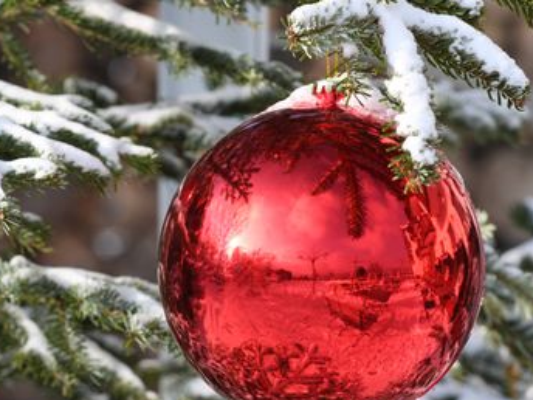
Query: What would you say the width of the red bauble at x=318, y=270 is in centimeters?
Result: 15.0
